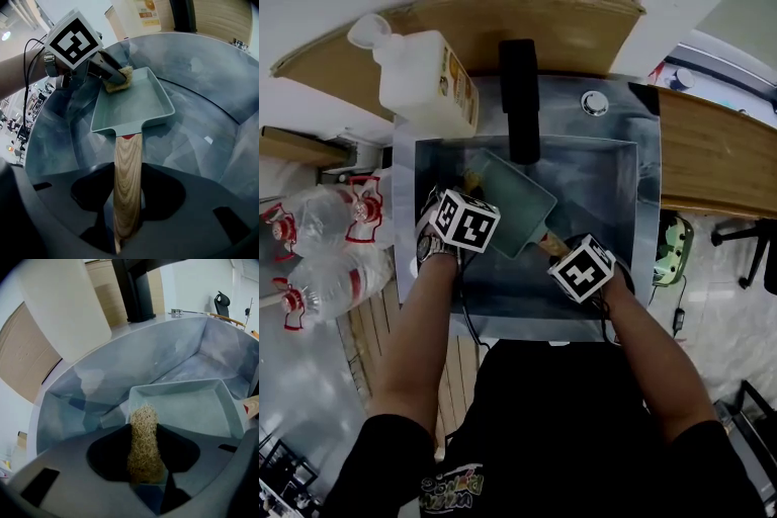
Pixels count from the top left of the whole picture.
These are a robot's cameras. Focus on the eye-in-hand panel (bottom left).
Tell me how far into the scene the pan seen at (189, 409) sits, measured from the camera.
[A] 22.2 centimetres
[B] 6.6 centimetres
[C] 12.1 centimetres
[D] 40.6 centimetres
C
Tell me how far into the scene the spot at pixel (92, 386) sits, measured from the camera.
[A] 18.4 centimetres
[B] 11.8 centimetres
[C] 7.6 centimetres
B
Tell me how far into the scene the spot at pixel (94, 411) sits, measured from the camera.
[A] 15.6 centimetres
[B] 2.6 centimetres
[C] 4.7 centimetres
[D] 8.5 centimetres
A
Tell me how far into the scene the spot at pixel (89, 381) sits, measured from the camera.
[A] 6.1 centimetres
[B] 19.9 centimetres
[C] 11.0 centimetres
C
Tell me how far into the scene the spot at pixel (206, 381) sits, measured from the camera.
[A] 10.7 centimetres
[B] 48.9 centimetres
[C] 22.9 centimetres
A
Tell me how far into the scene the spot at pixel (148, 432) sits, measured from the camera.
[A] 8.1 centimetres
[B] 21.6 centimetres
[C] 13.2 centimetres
A
